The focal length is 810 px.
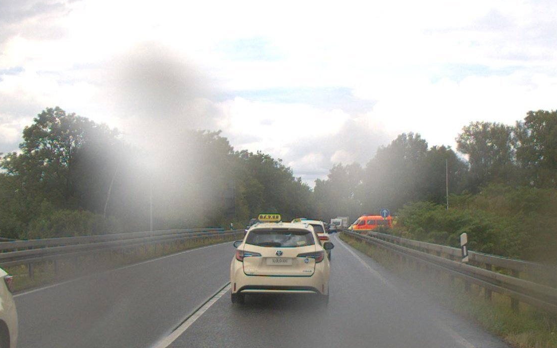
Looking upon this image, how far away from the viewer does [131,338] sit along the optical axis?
10.3 metres

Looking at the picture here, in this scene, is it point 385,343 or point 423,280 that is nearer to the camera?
point 385,343

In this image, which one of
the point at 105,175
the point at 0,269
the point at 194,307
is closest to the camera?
the point at 0,269

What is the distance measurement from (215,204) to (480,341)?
67.6 m

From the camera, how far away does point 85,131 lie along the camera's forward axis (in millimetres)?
77617

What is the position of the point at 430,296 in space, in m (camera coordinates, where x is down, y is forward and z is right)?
(2.37, 16.27, 3.08)

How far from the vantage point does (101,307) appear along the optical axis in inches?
540

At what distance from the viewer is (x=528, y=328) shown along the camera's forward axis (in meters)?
11.0

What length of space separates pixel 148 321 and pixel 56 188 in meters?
69.9

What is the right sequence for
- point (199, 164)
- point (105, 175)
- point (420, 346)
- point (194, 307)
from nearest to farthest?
point (420, 346) → point (194, 307) → point (199, 164) → point (105, 175)

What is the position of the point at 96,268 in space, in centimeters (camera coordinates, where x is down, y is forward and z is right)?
(262, 2355, -525)

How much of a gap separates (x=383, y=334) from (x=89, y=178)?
70.4 metres

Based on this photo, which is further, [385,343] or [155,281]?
[155,281]

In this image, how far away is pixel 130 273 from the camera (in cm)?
2225

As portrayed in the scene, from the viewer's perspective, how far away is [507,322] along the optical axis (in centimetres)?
1160

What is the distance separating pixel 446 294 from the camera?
53.1 ft

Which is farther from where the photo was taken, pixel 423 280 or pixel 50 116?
pixel 50 116

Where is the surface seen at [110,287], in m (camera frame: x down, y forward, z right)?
(2.36, 17.79, -3.67)

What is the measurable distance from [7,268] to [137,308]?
6574 millimetres

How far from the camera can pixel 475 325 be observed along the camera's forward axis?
11.9m

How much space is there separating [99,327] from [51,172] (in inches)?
2671

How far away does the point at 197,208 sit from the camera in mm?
66461

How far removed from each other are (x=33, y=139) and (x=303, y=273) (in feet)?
227
